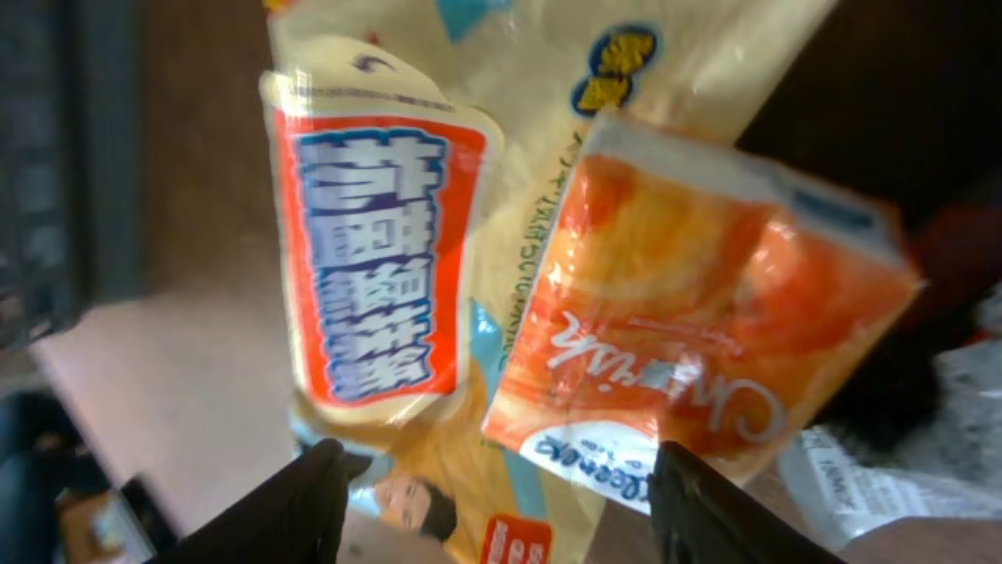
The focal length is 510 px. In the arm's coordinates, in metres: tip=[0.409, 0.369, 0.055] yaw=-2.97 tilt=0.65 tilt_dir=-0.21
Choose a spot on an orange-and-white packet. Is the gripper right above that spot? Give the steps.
Orange-and-white packet: at (728, 279)
Going straight down, the gripper lands at: (534, 437)
Gap right in the image ~ 0.036 m
Gap up in the image ~ 0.037 m
Image right, in the arm's axes = (cos(yaw), sin(yaw)) = (cos(-2.97), sin(-2.97)) = (-0.985, -0.171)
Image up, in the arm's axes = (-sin(yaw), cos(yaw)) = (0.171, -0.985)
Move = gap right * image right + gap up * image up = 0.036 * (-0.985, -0.171) + 0.037 * (0.171, -0.985) = (-0.029, -0.043) m
Goal = tip + move = (0.409, 0.369) + (-0.029, -0.043) = (0.380, 0.326) m
Length of the move = sqrt((-0.029)**2 + (-0.043)**2) = 0.052 m
Lined up (within 0.02 m)? 0.052 >= 0.02, so no
